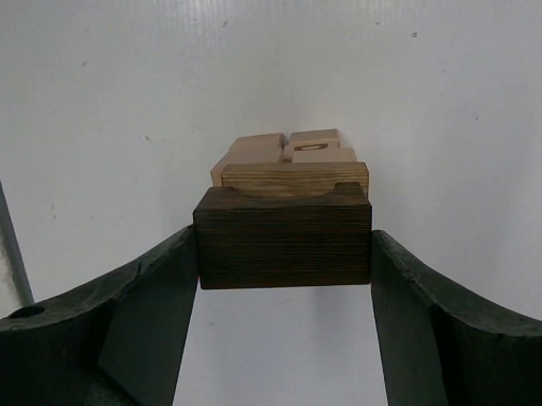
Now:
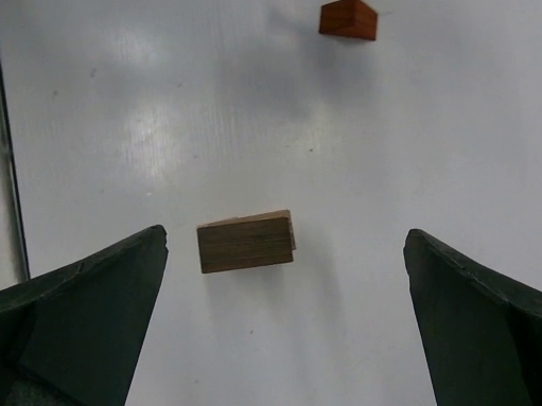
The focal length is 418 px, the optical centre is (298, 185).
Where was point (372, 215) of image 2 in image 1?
[488, 154]
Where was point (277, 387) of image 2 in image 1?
[309, 345]
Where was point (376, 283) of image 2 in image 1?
[466, 247]
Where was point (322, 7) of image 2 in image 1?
out of view
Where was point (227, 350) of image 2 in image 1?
[251, 296]
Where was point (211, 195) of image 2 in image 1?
[246, 91]
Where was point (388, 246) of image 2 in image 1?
[499, 201]
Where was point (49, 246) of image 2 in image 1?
[16, 136]
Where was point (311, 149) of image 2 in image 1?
[415, 35]
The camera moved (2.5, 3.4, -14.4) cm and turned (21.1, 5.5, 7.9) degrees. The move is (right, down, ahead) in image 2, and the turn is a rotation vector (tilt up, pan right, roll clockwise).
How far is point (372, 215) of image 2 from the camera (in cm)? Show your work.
Match in image 1: (488, 154)
Lens distortion: small
With the camera's turn undone = (488, 154) rotated by (-21.1, -5.5, -7.9) degrees = (451, 286)
Disparity in x = 451 - 372 = 79 px
Pixels from centre = 451 - 298 = 153 px
Depth = (focal length * move right - pixels from centre * move ahead) / disparity = (418 * 2.5 - 153 * (-14.4)) / 79 = (1045 - (-2203.2)) / 79 = 3248.2 / 79 = 41.1 cm
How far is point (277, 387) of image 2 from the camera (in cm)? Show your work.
Match in image 1: (309, 345)
Lens distortion: small
With the camera's turn undone = (309, 345) rotated by (-21.1, -5.5, -7.9) degrees = (306, 560)
Disparity in y = 560 - 387 = 173 px
Pixels from centre = 560 - 185 = 375 px
Depth = (focal length * move down - pixels from centre * move ahead) / disparity = (418 * 3.4 - 375 * (-14.4)) / 173 = (1421.2 - (-5400)) / 173 = 6821.2 / 173 = 39.4 cm
